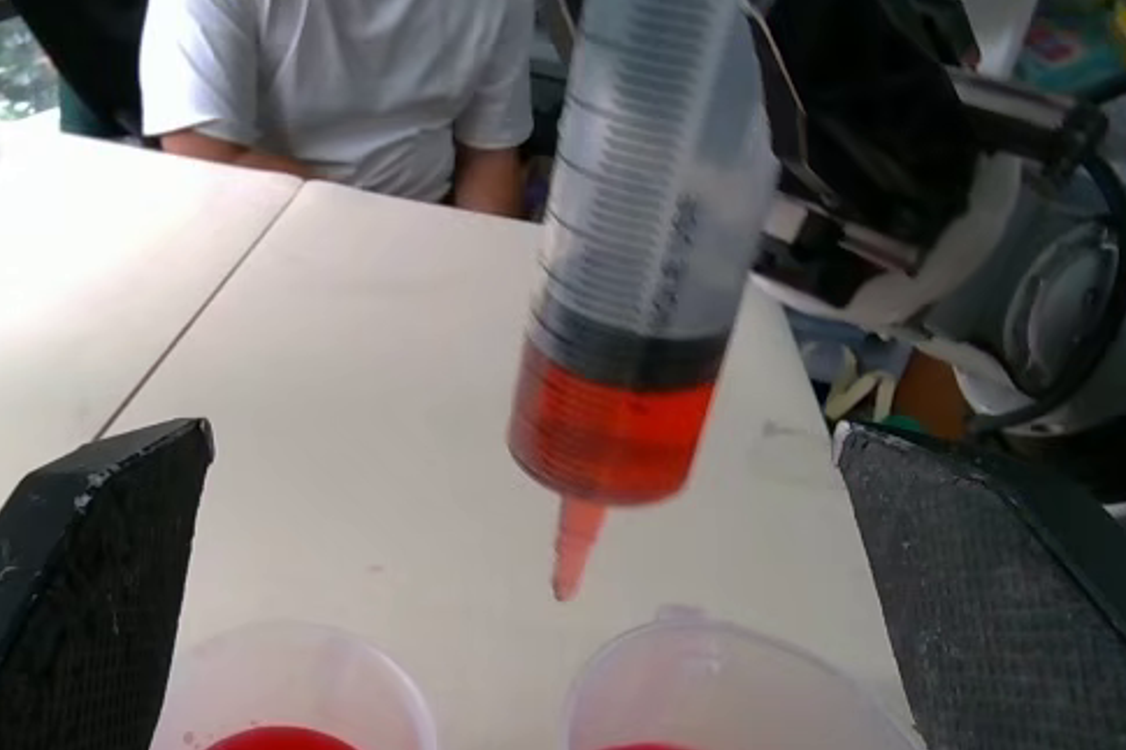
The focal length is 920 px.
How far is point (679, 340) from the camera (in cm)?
17.1
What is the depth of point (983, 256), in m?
0.239
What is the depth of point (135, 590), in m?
0.079
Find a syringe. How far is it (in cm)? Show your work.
Location: (665, 170)
Opposite edges: (556, 168), (763, 219)
Apparent size = √((763 − 556)² + (219 − 168)²) = 213 px
Real size ≈ 3.7 cm
Depth = focal length × real size ÷ apparent size = 920 × 3.7 ÷ 213 = 16.0 cm
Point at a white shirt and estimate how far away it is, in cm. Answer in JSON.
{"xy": [305, 42], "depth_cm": 101.3}
